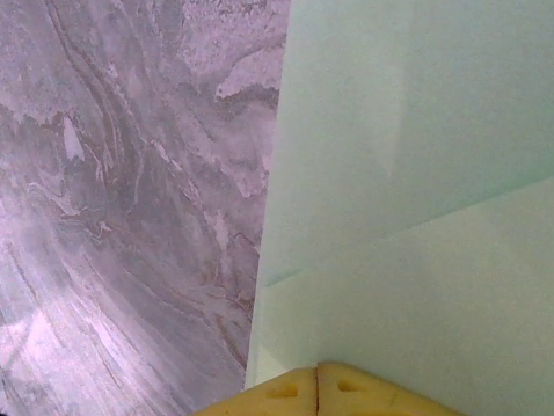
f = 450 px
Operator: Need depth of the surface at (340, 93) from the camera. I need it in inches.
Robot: 2.9 inches.
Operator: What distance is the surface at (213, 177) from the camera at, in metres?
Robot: 0.111 metres.
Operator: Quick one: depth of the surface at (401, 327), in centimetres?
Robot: 7.4 centimetres.
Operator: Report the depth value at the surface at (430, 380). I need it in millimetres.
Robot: 72 millimetres.
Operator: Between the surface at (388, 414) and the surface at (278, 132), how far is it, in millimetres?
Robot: 54 millimetres.
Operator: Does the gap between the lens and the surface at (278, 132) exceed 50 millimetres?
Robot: Yes.
